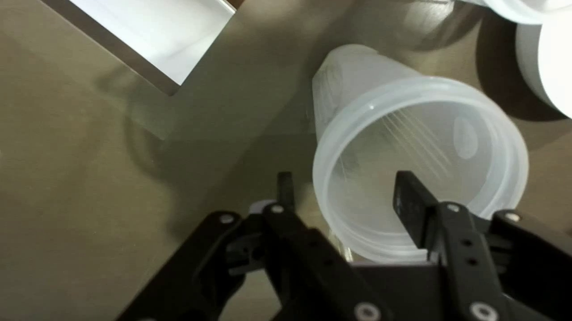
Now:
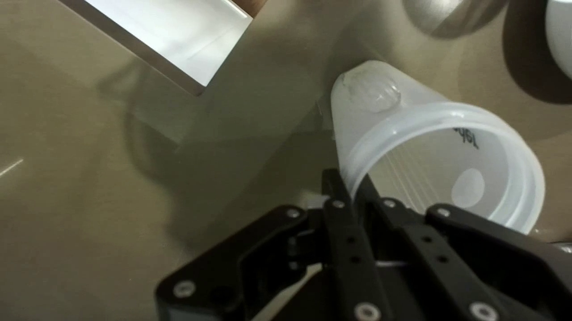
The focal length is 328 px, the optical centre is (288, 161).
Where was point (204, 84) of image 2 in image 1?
[180, 83]
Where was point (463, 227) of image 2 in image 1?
on the gripper
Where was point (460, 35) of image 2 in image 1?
[434, 48]
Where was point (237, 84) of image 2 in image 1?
[211, 86]
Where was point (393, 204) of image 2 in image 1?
on the gripper
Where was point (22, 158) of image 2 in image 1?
out of view
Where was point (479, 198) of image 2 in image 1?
hidden
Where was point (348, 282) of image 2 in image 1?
on the gripper
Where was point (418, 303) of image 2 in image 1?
on the gripper
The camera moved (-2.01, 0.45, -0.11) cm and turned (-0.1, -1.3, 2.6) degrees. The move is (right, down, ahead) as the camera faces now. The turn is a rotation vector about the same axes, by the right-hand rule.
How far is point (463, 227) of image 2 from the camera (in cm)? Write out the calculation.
Same point in image 1: it moves with the camera, so can't triangulate
Depth ≈ 11.1 cm
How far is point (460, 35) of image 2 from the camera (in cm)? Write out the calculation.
Same point in image 1: (434, 48)
Lens distortion: small
Corrected for the turn = (434, 48) rotated by (0.1, 1.3, -2.6) degrees = (438, 39)
Shift in x = 438 - 460 = -22 px
Pixels from centre = 438 - 288 = 150 px
Depth = (focal length · move right - pixels from centre · move ahead) / shift = (328 · (-2.01) - 150 · (-0.11)) / (-22) = (-659.28 - (-16.5)) / (-22) = -642.78 / (-22) = 29.2 cm
